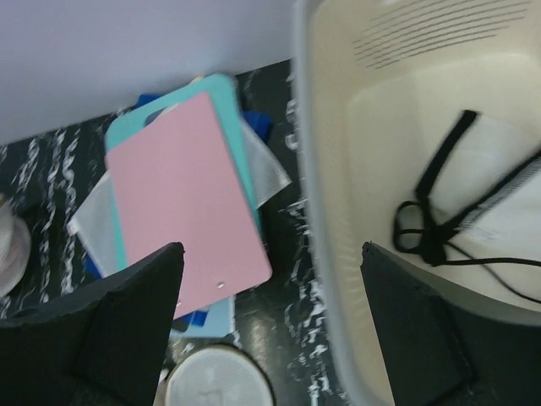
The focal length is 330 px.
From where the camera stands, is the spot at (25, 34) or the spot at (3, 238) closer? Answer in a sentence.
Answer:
Looking at the spot at (25, 34) and the spot at (3, 238), the camera sits closer to the spot at (25, 34).
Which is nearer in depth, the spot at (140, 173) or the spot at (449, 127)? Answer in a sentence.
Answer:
Between the spot at (140, 173) and the spot at (449, 127), the lens is nearest to the spot at (449, 127).
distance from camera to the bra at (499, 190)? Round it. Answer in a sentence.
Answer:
The camera sees the bra at (499, 190) at a depth of 35 cm.
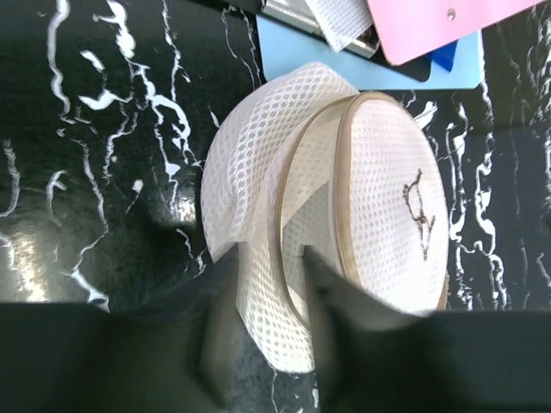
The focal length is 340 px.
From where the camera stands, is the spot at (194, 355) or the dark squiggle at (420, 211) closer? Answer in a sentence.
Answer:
Looking at the spot at (194, 355) and the dark squiggle at (420, 211), the camera sits closer to the spot at (194, 355).
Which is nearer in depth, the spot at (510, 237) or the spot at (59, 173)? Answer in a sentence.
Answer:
Between the spot at (510, 237) and the spot at (59, 173), the lens is nearest to the spot at (59, 173).
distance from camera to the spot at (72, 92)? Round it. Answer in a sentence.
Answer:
The camera sees the spot at (72, 92) at a depth of 17 cm.
